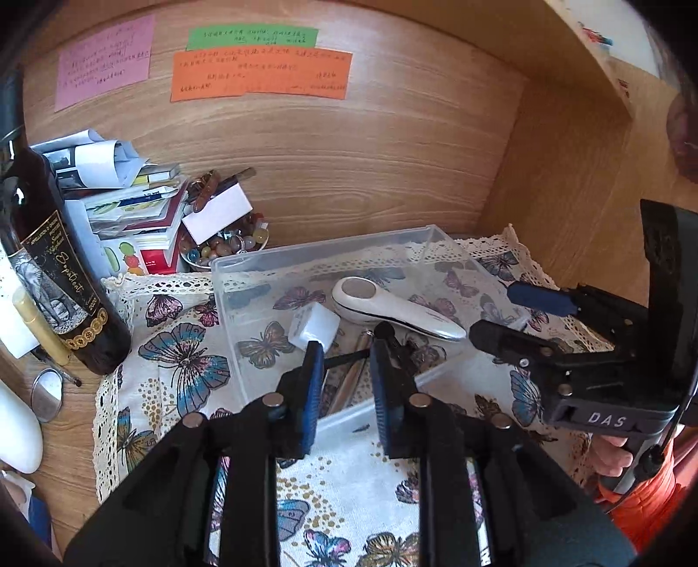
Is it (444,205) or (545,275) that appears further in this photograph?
(444,205)

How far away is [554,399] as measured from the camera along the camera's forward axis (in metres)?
0.079

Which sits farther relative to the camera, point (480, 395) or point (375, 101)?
point (375, 101)

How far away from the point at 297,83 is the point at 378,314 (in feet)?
0.889

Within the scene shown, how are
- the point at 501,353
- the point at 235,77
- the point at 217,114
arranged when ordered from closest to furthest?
1. the point at 501,353
2. the point at 235,77
3. the point at 217,114

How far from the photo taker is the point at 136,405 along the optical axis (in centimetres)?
15.6

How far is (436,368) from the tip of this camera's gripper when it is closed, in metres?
0.067

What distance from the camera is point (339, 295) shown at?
0.257 m

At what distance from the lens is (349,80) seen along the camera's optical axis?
0.254 m

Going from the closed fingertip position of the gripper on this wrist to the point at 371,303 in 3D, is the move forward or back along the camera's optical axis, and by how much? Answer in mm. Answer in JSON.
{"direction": "forward", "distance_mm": 122}

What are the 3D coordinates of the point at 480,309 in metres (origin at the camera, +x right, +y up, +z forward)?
(0.142, -0.030, 0.267)

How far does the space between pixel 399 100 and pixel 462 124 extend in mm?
119

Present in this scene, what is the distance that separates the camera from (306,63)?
22.3 centimetres

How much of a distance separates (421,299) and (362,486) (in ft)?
0.730

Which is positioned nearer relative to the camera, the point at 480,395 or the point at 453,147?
the point at 480,395

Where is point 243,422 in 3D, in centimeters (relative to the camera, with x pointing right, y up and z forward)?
(-2.9, -3.9, 6.2)

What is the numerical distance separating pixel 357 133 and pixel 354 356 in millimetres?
268

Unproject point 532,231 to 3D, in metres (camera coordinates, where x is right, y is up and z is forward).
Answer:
(0.307, 0.084, 0.368)

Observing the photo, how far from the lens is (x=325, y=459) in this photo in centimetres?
16.7

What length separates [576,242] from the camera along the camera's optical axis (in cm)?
29.2

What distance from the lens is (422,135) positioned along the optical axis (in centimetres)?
33.5

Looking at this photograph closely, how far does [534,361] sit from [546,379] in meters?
0.014

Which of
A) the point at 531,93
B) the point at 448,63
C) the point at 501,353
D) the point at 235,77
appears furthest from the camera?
the point at 531,93

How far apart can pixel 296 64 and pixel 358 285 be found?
25.8cm

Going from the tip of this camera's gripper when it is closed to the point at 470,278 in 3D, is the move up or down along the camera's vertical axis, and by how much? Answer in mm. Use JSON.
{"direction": "up", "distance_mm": 39}

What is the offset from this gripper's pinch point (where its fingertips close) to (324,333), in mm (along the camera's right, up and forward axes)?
(-20, -8, 87)

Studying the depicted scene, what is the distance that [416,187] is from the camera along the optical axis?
39.6cm
